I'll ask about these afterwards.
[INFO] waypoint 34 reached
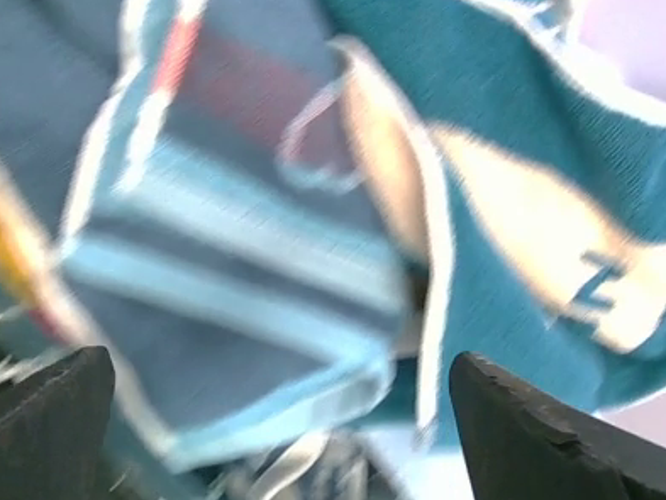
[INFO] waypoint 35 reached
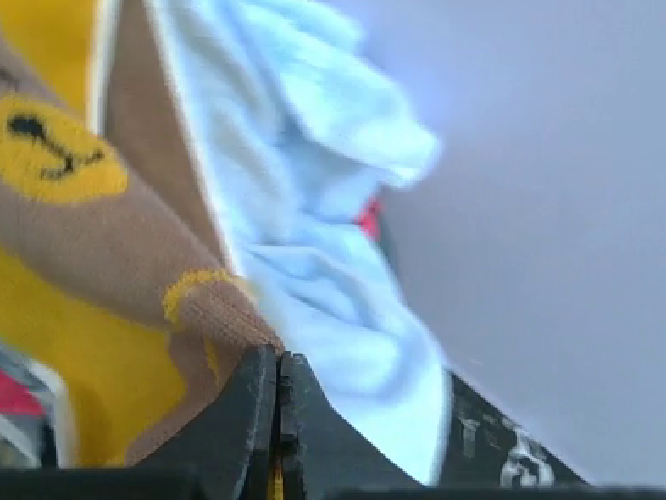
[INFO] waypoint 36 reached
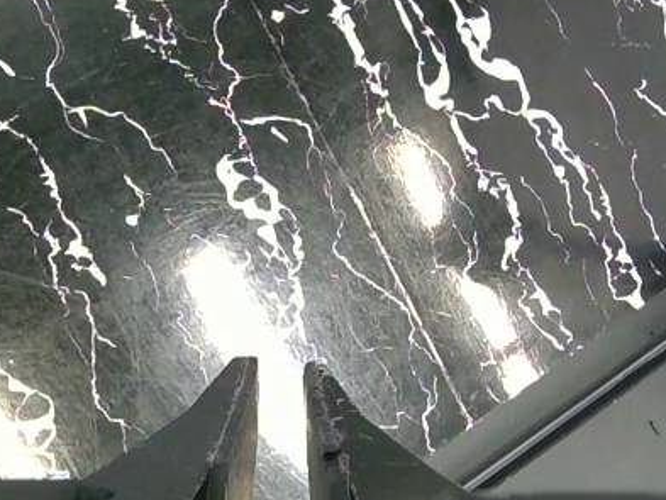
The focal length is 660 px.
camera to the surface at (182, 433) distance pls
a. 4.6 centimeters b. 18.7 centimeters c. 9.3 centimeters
c
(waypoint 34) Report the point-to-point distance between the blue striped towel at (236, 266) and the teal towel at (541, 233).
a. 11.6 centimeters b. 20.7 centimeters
a
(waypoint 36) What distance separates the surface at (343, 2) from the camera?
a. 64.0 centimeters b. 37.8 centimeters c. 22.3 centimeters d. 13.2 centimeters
b
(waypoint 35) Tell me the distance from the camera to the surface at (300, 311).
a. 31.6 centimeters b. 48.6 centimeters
a
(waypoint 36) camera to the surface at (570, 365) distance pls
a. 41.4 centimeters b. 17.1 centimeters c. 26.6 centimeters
a
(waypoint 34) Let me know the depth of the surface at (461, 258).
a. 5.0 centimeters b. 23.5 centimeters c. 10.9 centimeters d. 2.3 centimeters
b
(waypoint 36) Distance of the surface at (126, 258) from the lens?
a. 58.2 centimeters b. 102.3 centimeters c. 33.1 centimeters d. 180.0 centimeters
c
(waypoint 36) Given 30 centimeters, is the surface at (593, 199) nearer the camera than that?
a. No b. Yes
a
